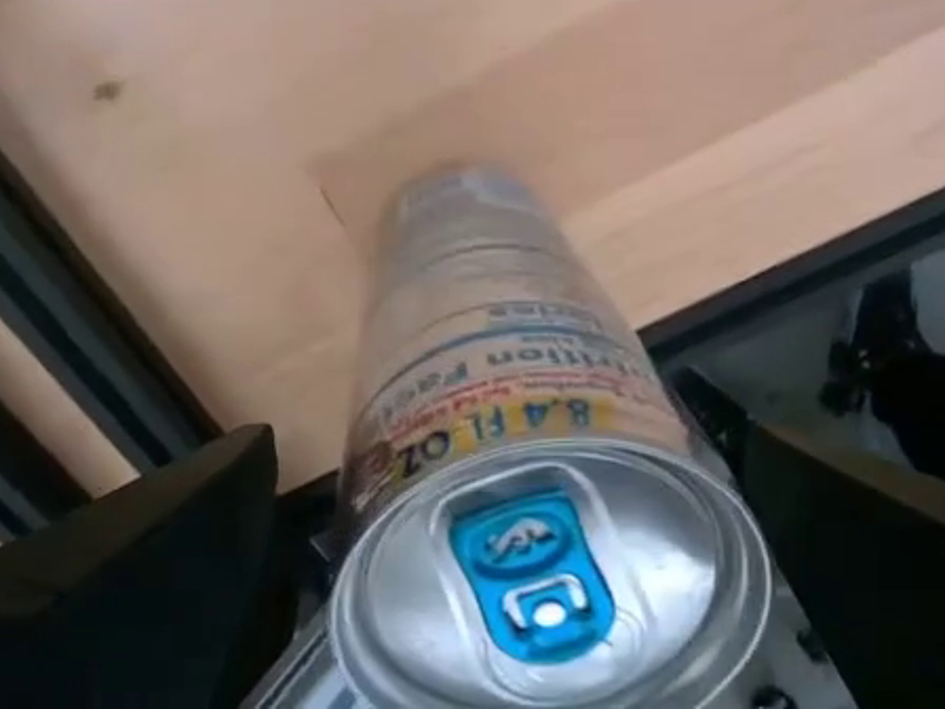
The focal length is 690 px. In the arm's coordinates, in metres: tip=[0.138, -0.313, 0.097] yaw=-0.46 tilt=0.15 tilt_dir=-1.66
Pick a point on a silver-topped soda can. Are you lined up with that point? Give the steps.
Silver-topped soda can: at (553, 583)
Going straight down, the gripper lands at: (507, 454)
Offset right in the image: about 0.001 m
Offset up in the image: about 0.005 m (as if seen from straight overhead; perspective puts the point's pixel below the landing spot)
Image right, in the arm's axes = (cos(yaw), sin(yaw)) = (cos(-0.46), sin(-0.46)) = (0.896, -0.444)
Image up, in the arm's axes = (-sin(yaw), cos(yaw)) = (0.444, 0.896)
Move = offset right * image right + offset up * image up = 0.001 * (0.896, -0.444) + 0.005 * (0.444, 0.896) = (0.003, 0.004) m
New position = tip + move = (0.138, -0.313) + (0.003, 0.004) = (0.141, -0.309) m
Length of the move = sqrt(0.003^2 + 0.004^2) = 0.005 m
Lined up (within 0.02 m)? 0.005 < 0.02, so yes
